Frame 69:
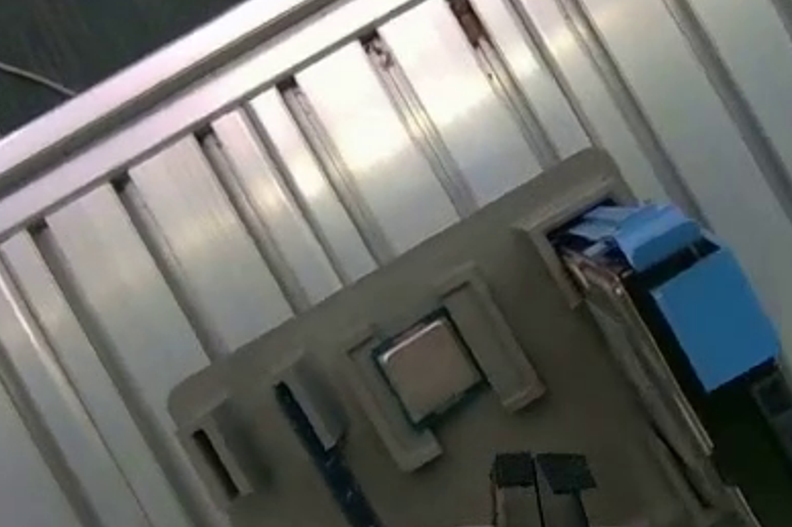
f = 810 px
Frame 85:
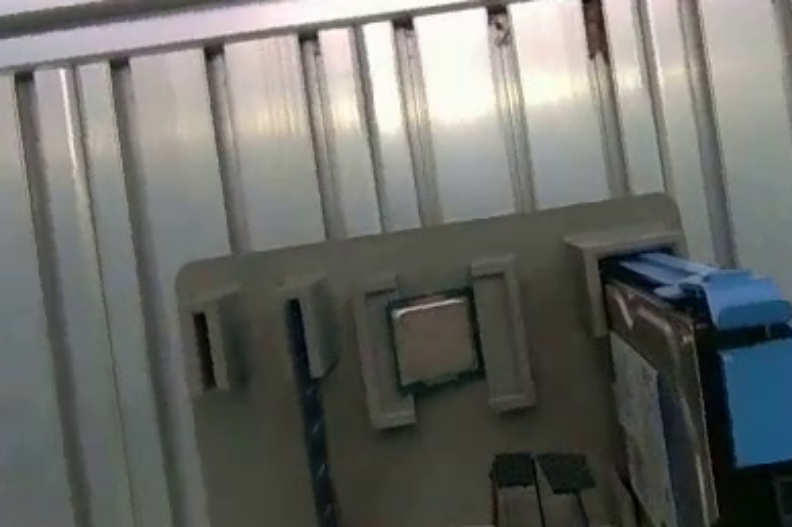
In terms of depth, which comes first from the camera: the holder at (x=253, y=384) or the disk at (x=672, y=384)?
The disk.
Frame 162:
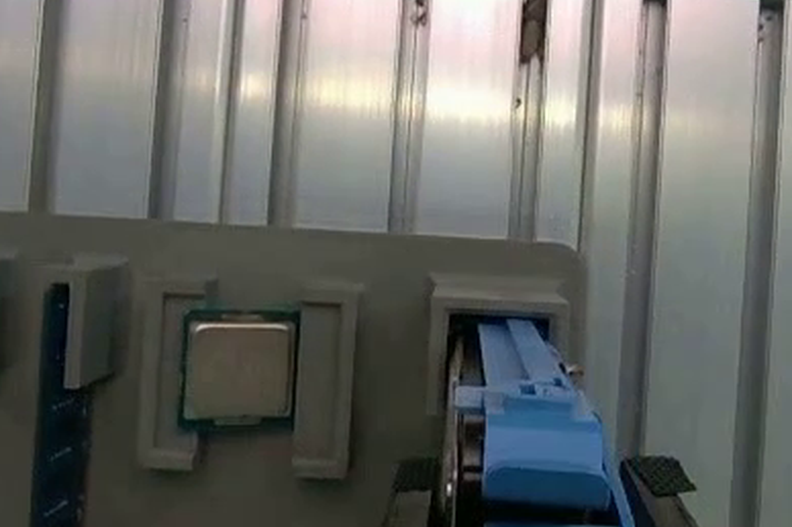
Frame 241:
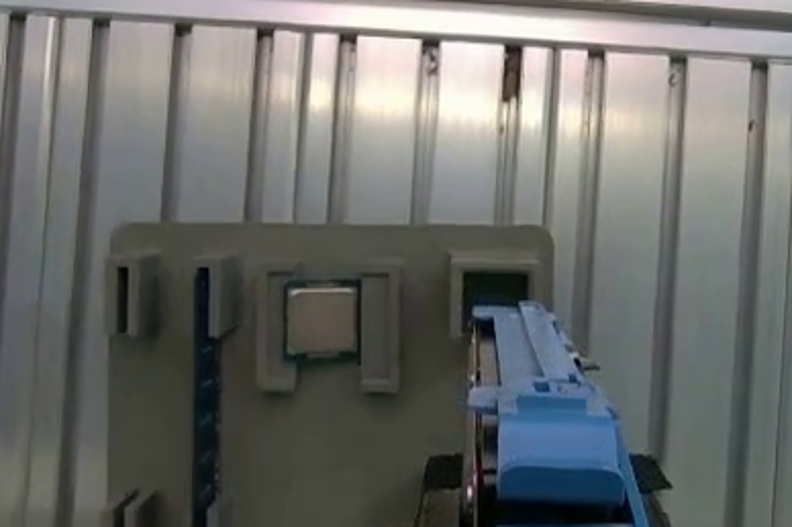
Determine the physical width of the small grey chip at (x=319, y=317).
Roughly 3.3 cm.
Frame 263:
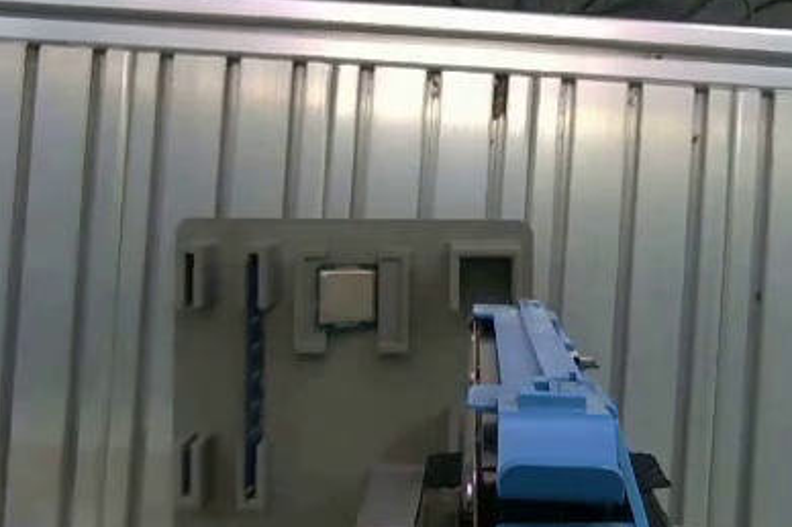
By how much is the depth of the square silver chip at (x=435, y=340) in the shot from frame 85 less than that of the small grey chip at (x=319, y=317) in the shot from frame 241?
5.0 cm.
